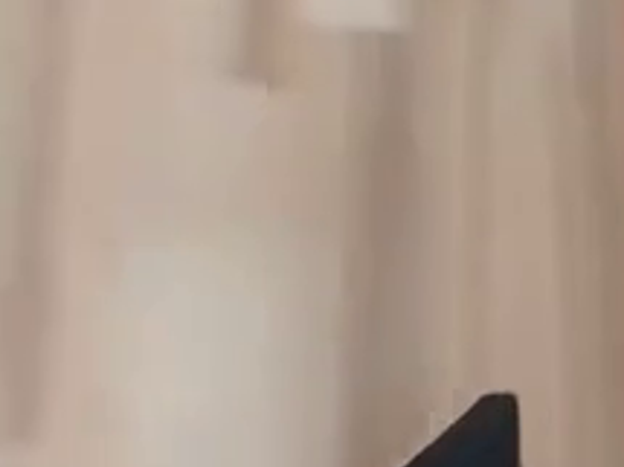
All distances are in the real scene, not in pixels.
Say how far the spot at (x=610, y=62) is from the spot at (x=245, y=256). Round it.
Approx. 17 centimetres.
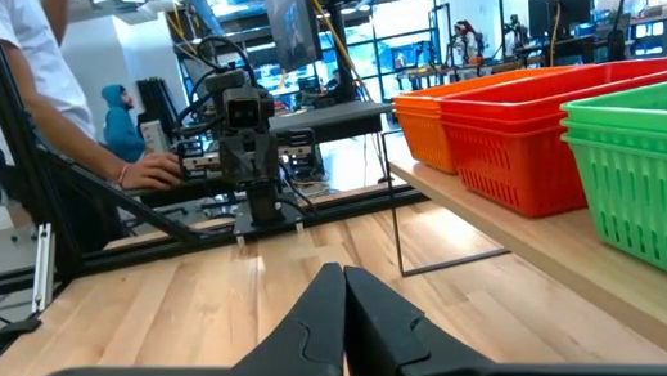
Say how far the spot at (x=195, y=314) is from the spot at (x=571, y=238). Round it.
Approx. 43 centimetres.
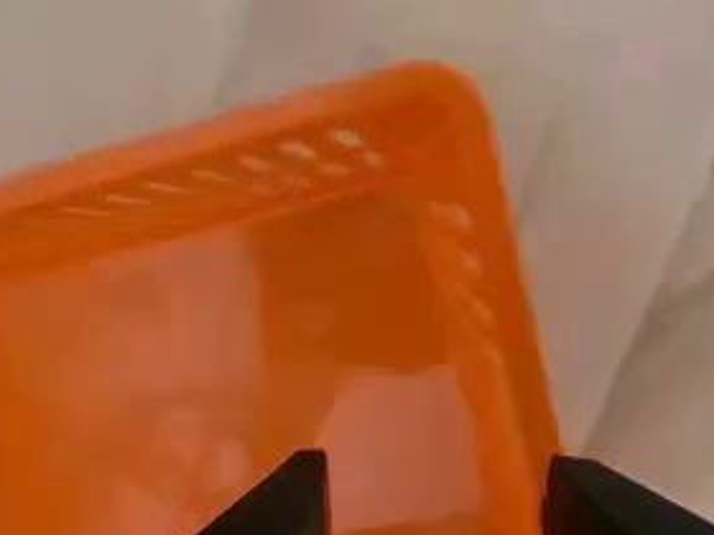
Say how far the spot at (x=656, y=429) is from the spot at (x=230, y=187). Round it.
Approx. 10 centimetres.
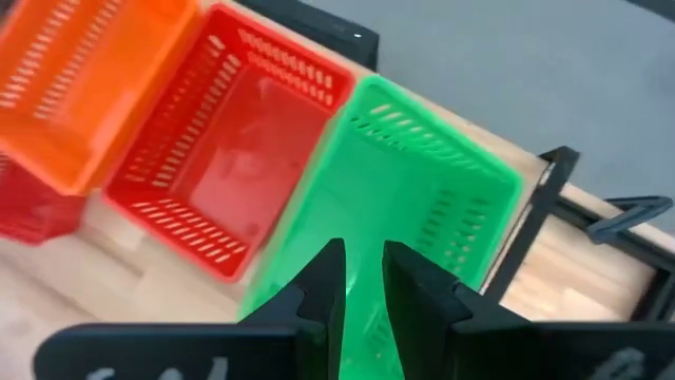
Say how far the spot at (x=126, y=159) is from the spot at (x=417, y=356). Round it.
Approx. 23 centimetres.
